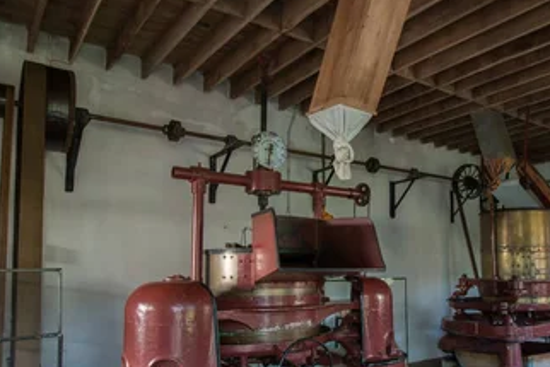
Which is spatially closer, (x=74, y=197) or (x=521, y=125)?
(x=74, y=197)

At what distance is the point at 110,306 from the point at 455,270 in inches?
226

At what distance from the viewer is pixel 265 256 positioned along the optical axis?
10.6 feet

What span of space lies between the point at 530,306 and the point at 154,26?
17.2 ft

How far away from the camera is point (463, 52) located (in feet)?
16.3

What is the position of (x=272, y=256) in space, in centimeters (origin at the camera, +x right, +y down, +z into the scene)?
(0, 49, 317)

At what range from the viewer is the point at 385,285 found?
3796 mm

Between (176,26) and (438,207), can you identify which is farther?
(438,207)

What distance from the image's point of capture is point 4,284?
4.51 metres

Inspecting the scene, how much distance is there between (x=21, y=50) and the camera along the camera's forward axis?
5364 mm

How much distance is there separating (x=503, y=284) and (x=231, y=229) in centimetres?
348

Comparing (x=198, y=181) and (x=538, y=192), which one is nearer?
(x=198, y=181)

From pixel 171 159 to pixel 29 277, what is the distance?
196cm

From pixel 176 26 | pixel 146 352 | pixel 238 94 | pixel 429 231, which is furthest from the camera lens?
pixel 429 231

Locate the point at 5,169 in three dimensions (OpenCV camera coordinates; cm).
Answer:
(-231, -8, 483)

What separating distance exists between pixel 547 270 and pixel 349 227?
3.67 meters

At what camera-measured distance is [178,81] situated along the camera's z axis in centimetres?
601

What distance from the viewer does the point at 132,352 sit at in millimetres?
2991

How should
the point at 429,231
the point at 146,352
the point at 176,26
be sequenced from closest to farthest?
the point at 146,352, the point at 176,26, the point at 429,231

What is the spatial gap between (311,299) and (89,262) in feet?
8.82

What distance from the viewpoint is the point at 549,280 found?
562 cm

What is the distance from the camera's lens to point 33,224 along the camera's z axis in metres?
4.58

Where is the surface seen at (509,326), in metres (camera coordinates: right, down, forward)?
(2.68, 1.63, 4.98)
